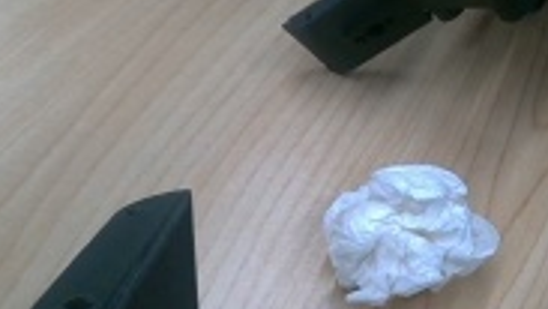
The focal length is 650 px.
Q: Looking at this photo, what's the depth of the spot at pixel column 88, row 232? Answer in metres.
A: 0.173 m.
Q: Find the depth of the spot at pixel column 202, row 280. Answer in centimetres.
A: 16.5 cm.
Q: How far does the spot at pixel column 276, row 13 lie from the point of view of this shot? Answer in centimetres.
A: 23.2 cm.
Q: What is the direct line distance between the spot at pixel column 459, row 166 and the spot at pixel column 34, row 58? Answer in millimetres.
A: 137 mm.
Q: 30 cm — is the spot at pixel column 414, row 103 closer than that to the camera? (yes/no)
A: Yes.
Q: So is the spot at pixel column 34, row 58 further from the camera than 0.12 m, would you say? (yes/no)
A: Yes.
